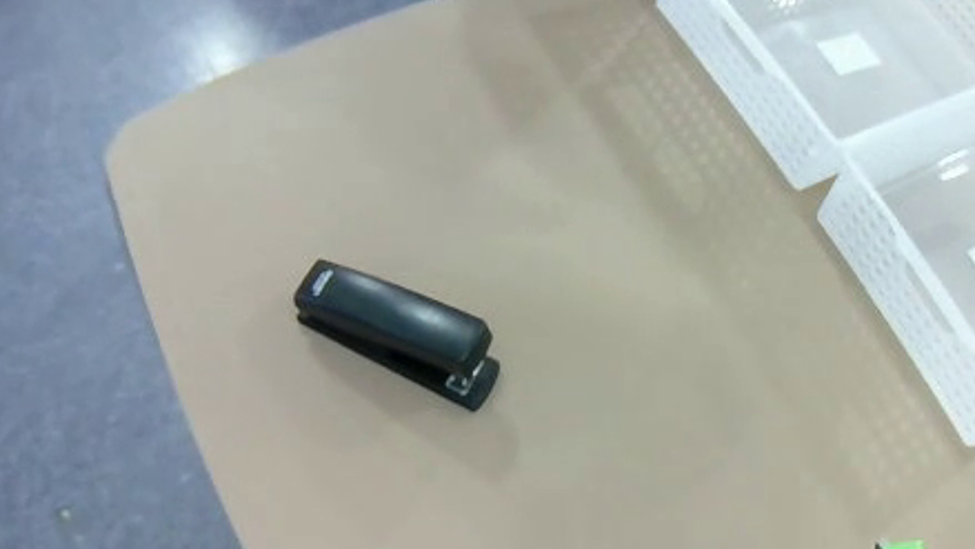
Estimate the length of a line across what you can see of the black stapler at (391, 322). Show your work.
True size ≈ 12.0 cm
Opposite edges: (305, 279), (496, 374)
Size in pixels = sqrt((496 - 305)^2 + (374 - 279)^2) = 213 px
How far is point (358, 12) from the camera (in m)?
1.70
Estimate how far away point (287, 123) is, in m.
0.50
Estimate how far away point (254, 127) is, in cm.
49.6
